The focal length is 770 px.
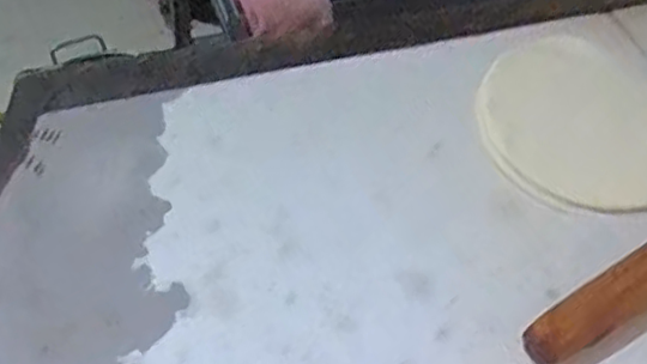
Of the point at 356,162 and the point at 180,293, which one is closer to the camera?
the point at 180,293

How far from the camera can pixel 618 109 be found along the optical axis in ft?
2.053

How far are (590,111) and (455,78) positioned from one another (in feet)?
0.355

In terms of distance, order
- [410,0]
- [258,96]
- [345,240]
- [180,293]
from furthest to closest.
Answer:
[410,0] → [258,96] → [345,240] → [180,293]

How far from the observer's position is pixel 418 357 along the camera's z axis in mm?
492

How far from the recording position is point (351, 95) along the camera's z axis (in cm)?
61.8

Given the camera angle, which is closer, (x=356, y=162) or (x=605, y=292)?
(x=605, y=292)

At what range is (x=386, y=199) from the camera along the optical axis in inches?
22.67

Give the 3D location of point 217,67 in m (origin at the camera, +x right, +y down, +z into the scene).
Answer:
(-0.086, -0.093, 0.619)

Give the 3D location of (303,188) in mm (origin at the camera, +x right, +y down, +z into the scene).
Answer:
(-15, 5, 571)

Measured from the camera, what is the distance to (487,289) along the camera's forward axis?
1.741 ft

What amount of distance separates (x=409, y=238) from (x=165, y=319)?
18.2cm

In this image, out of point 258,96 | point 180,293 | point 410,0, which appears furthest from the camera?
point 410,0

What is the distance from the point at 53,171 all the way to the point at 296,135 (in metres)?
0.182

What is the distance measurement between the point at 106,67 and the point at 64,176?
4.42 inches

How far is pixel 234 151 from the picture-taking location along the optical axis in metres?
0.575

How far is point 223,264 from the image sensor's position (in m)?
0.522

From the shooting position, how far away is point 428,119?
61.0 cm

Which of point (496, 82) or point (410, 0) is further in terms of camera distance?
point (410, 0)

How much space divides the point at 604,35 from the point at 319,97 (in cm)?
26.0

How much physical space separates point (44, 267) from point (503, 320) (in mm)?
306

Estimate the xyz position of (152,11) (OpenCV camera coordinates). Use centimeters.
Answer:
(-37.9, -37.9, 169.1)

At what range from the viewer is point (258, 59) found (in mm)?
657
